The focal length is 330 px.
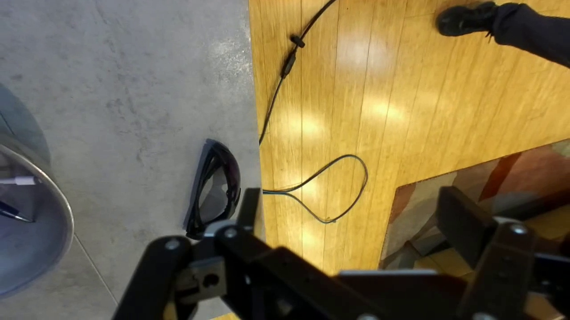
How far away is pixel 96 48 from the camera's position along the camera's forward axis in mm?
274

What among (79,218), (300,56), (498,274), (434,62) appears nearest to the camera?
(498,274)

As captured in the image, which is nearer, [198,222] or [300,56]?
[198,222]

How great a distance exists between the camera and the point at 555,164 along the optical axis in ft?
7.47

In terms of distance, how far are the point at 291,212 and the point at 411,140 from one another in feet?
2.35

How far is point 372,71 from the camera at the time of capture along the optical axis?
1.35m

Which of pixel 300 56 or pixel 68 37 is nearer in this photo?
pixel 68 37

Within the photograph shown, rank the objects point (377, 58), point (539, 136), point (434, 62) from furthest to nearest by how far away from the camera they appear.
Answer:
point (539, 136)
point (434, 62)
point (377, 58)

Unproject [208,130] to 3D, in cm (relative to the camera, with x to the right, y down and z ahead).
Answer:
(-8.5, -3.4, 35.2)

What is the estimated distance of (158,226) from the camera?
40.7cm

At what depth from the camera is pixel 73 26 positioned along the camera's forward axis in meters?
0.26

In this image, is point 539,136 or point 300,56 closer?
point 300,56

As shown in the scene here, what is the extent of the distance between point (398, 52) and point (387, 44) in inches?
2.83

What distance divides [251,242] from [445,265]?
230.9 cm

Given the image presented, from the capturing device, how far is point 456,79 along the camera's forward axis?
1.52 m

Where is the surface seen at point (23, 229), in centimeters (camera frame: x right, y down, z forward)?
(-26.3, 6.7, 32.7)

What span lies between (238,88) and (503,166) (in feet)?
7.41

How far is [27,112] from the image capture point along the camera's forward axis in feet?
0.94

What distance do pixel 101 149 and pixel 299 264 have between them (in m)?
0.30

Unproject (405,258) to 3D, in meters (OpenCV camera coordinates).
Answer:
(0.821, 0.675, 2.276)

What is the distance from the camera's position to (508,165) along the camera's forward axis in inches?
82.33

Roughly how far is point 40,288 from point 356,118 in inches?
50.15

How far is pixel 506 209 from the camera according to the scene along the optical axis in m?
2.41
